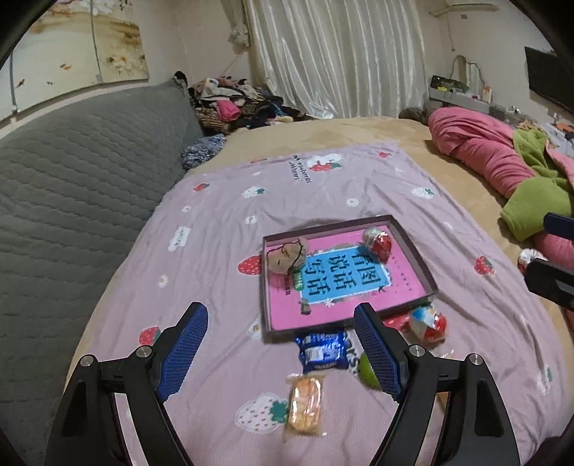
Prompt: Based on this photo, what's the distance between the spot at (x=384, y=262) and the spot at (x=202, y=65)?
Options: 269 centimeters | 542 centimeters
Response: 269 centimeters

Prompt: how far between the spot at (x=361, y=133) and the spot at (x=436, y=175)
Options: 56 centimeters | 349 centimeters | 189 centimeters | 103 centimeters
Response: 56 centimeters

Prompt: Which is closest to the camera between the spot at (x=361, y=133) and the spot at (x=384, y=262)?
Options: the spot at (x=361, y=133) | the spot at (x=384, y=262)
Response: the spot at (x=384, y=262)

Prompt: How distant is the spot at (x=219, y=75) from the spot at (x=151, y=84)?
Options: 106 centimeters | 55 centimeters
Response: 106 centimeters

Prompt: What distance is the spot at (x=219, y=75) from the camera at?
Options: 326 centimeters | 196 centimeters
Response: 196 centimeters

